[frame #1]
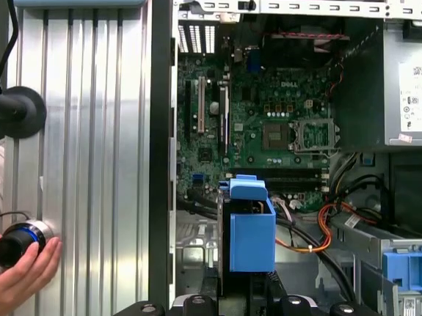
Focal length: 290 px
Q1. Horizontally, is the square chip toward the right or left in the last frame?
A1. right

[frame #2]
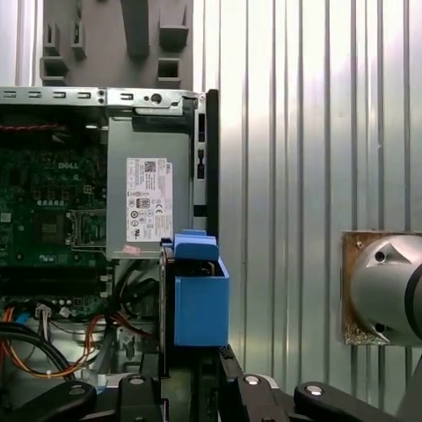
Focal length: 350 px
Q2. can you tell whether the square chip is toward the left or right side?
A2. left

